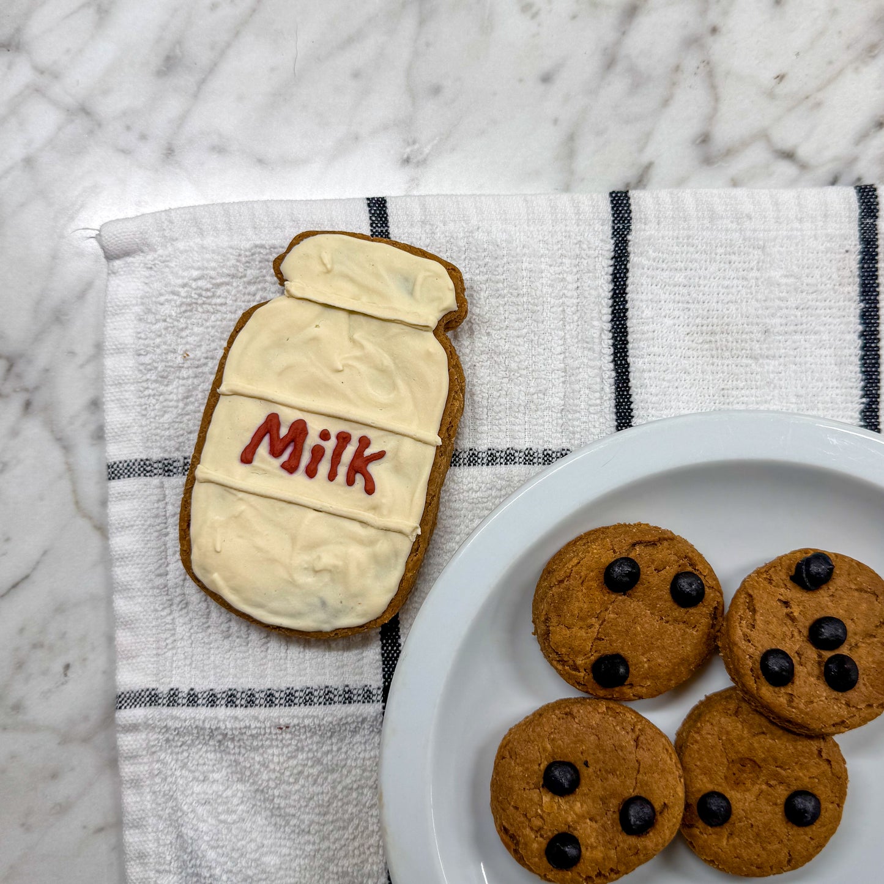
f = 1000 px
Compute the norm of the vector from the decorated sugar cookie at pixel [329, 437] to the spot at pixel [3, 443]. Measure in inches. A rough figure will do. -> 4 inches
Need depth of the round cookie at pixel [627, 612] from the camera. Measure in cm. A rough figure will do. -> 28 centimeters
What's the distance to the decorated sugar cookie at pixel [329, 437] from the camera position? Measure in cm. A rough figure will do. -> 30 centimeters
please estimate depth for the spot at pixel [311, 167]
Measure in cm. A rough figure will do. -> 33 centimeters
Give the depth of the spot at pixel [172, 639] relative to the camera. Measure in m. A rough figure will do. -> 0.31 meters
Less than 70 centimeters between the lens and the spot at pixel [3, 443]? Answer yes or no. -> Yes
